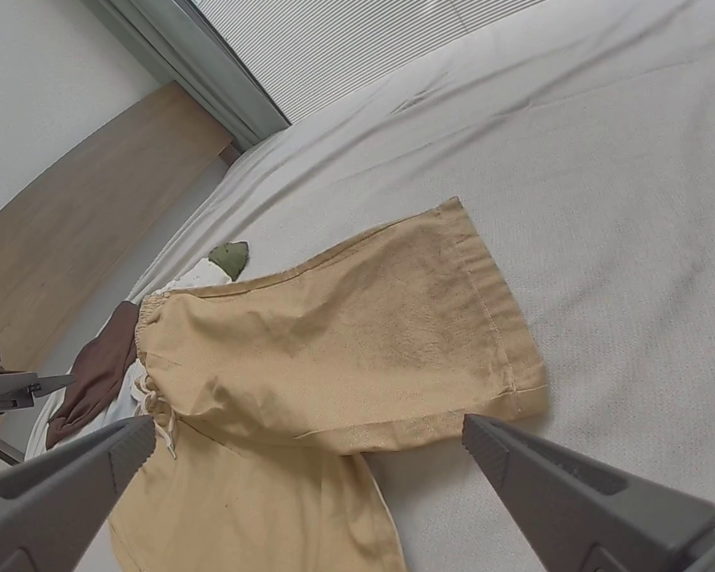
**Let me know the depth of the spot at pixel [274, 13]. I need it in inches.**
Its depth is about 37.5 in.

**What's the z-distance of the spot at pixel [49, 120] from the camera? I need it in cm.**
The depth is 75.4 cm.

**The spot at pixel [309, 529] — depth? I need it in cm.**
Roughly 19.5 cm from the viewpoint.

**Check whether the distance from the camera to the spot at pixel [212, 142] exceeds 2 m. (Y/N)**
N

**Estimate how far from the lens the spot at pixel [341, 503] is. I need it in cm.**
Roughly 18.9 cm.

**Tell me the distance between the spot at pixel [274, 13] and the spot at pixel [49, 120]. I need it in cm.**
Roughly 92.2 cm.

